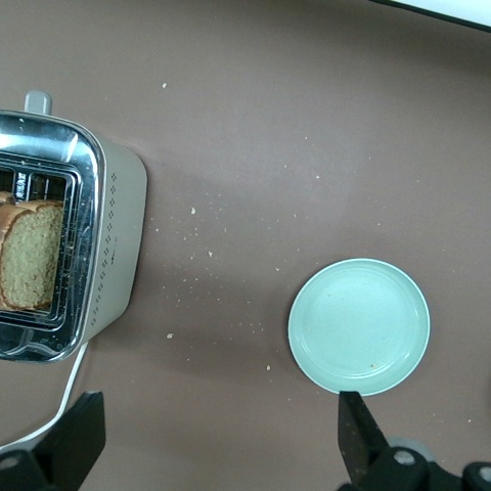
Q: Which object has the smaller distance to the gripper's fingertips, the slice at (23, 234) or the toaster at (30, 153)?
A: slice
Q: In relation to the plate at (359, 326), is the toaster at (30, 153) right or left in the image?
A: left
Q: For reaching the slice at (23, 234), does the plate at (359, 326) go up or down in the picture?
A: up
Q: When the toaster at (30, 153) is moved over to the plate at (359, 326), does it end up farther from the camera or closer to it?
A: farther
